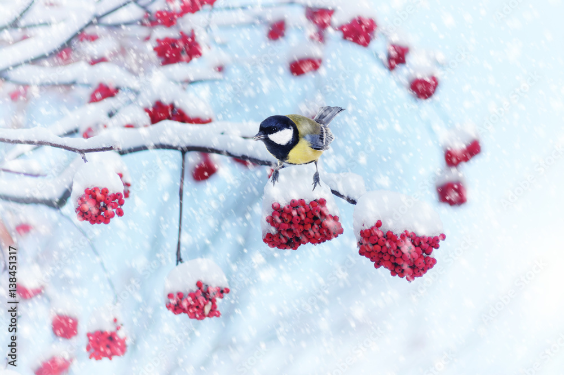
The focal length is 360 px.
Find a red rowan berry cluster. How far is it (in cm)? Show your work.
Pixel: (399, 251)
Edges: (358, 243), (436, 260)
Size in pixels = √((436 − 358)² + (260 − 243)²) = 80 px
True size ≈ 7.6 cm
Distance = focal length × true size / size in pixels = 360 × 7.6 / 80 = 34.2 cm
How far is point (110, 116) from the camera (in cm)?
51.8
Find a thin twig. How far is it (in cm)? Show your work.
Pixel: (180, 209)
Edges: (177, 265), (183, 151)
Size in pixels = √((183 − 177)² + (265 − 151)²) = 114 px
True size ≈ 12.6 cm
Distance = focal length × true size / size in pixels = 360 × 12.6 / 114 = 39.8 cm
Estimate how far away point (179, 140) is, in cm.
35.7
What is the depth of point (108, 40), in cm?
62.3
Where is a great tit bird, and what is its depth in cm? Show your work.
Pixel: (298, 138)
Edges: (267, 148), (344, 109)
Size in pixels = √((344 − 267)² + (148 − 109)²) = 86 px
True size ≈ 10.7 cm
Distance = focal length × true size / size in pixels = 360 × 10.7 / 86 = 44.8 cm
